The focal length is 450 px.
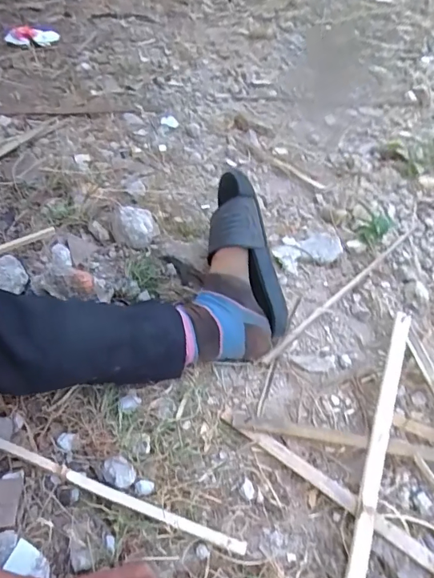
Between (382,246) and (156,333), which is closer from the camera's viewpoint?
(156,333)

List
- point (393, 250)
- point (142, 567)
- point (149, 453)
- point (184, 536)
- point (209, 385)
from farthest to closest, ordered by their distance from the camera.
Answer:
point (393, 250) → point (209, 385) → point (149, 453) → point (184, 536) → point (142, 567)

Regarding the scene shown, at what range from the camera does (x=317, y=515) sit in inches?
21.23

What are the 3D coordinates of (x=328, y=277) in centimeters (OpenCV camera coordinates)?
(18.6, -1.6, 82.2)

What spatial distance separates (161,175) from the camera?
0.957 meters

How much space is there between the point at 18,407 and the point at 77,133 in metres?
0.698

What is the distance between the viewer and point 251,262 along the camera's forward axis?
65.6 centimetres

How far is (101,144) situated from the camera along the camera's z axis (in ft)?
3.320

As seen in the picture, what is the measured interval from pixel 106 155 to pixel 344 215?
507 mm

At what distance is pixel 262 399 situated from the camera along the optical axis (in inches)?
24.47

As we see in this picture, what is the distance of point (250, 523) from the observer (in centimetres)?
51.0

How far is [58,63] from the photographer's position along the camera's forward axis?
1.261m

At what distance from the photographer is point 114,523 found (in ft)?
1.533

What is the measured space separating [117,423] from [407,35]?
1656 millimetres

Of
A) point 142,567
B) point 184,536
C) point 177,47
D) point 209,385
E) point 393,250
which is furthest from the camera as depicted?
point 177,47

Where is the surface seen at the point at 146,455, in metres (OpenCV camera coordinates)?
(-0.087, 0.200, 0.524)

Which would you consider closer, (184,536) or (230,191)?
(184,536)

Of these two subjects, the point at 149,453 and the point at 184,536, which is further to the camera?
the point at 149,453

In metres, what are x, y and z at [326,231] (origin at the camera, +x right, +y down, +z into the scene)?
(0.195, -0.103, 0.890)

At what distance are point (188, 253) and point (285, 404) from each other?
0.285 m

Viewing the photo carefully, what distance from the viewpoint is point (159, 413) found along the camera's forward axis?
57.3cm

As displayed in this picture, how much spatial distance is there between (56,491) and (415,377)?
530 mm

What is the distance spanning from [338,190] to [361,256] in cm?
19.9
